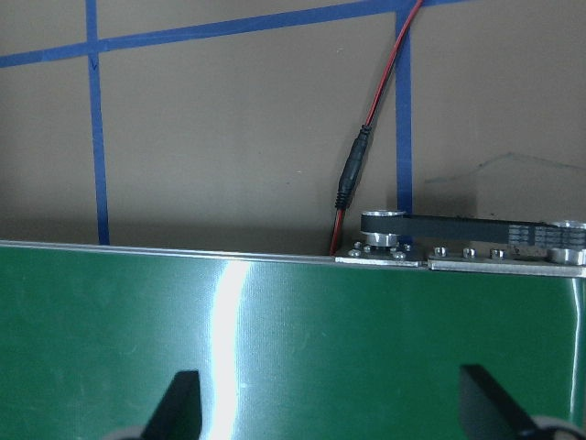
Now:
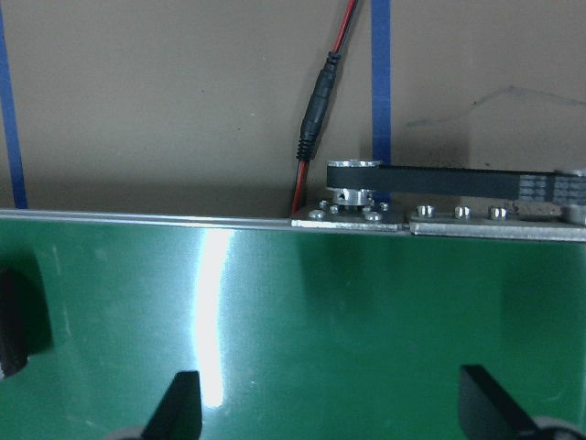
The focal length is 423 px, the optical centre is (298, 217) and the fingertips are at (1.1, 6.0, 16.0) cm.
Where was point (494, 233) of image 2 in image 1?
[493, 269]
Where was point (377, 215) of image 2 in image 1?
[402, 254]
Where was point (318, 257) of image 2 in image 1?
[347, 285]
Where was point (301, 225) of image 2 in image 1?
[343, 261]
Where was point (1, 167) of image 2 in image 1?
[90, 211]
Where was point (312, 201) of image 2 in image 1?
[348, 242]
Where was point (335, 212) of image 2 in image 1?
[368, 251]
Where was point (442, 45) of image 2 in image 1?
[453, 120]
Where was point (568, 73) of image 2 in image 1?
[555, 143]
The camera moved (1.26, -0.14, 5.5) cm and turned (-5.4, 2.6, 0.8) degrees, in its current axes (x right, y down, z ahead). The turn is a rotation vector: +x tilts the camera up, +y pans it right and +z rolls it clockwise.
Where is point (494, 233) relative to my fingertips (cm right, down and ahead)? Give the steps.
In image 1: (493, 269)
Lens distortion: small
With the camera's turn undone = (493, 269) rotated by (5.4, -2.6, -0.8) degrees = (469, 226)
Parallax in x = 469 − 494 = -25 px
Pixels from centre = 469 − 298 = 171 px
Depth = (focal length × move right − pixels from centre × move ahead) ÷ parallax = (423 × 1.26 − 171 × 5.5) ÷ (-25) = (532.98 − 940.5) ÷ (-25) = -407.52 ÷ (-25) = 16.3 cm
Right of the camera = (x − centre x) × depth ÷ focal length = (494 − 298) × 16.3 ÷ 423 = 7.6 cm
Down from the camera = (y − centre y) × depth ÷ focal length = (233 − 217) × 16.3 ÷ 423 = 0.6 cm
Offset = (right, down, depth) − fingertips = (7.6, 0.6, 16.3) − (1.1, 6.0, 16.0) = (6.5, -5.4, 0.3) cm
Between the fingers? no
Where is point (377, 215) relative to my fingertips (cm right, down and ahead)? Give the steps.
In image 1: (402, 254)
Lens distortion: small
With the camera's turn undone = (402, 254) rotated by (5.4, -2.6, -0.8) degrees = (382, 213)
Parallax in x = 382 − 377 = 5 px, too small to triangulate
Depth ≈ 17.9 cm
Right of the camera = (x − centre x) × depth ÷ focal length = (377 − 298) × 17.9 ÷ 423 = 3.3 cm
Down from the camera = (y − centre y) × depth ÷ focal length = (215 − 217) × 17.9 ÷ 423 = -0.1 cm
Offset = (right, down, depth) − fingertips = (3.3, -0.1, 17.9) − (1.1, 6.0, 16.0) = (2.2, -6.1, 1.9) cm
Between the fingers? no
